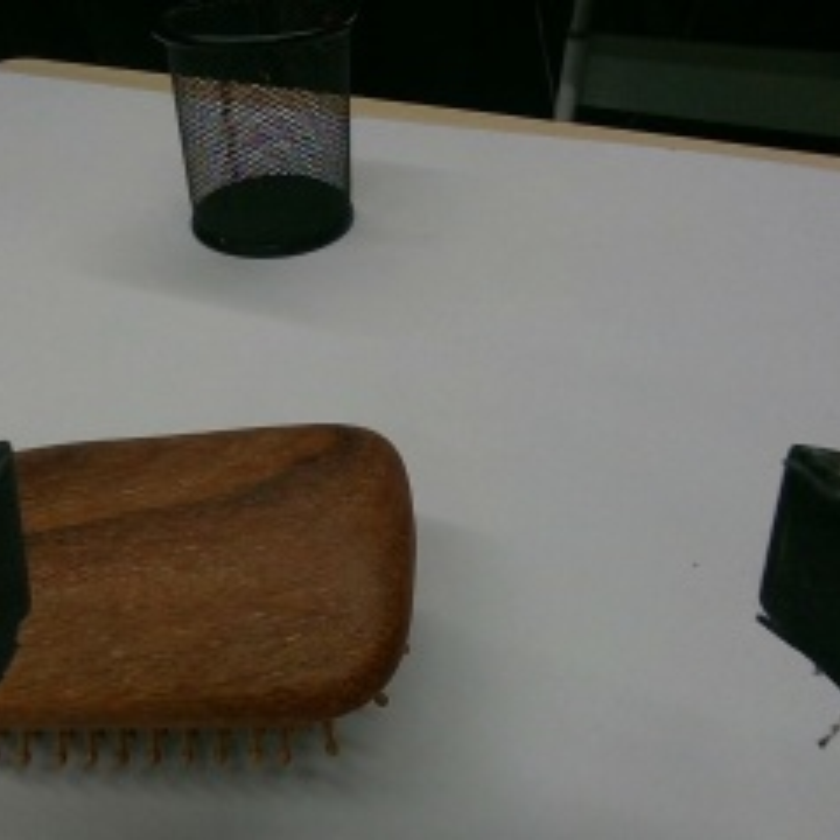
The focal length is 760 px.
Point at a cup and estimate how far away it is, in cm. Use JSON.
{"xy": [257, 50], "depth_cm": 30.1}
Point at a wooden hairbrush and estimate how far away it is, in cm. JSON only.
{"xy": [218, 540], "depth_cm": 16.2}
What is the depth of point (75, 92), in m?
0.567
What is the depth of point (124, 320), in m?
0.325
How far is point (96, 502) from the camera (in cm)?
17.7
